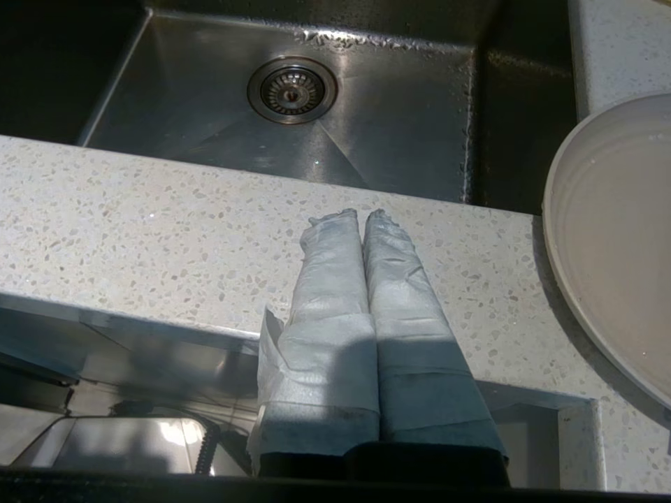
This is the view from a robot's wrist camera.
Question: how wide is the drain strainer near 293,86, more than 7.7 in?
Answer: No

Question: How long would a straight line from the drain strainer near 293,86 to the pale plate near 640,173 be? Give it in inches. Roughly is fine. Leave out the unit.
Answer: 17

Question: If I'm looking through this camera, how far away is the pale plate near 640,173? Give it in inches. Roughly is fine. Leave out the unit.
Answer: 10

